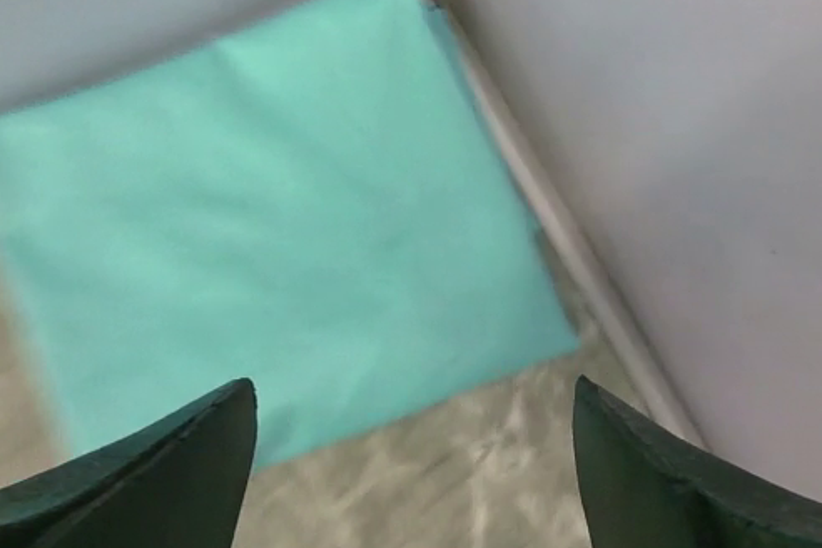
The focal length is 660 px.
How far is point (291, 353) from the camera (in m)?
0.277
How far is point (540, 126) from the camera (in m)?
0.344
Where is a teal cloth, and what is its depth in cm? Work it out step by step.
Pixel: (281, 206)
Edges: (23, 335), (495, 150)
Apparent size = √((495 - 23)² + (335 - 150)²) = 507 px
Actual size ≈ 22.9 cm
Depth = focal length · actual size / apparent size = 660 · 22.9 / 507 = 29.8 cm
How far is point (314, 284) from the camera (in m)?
0.285
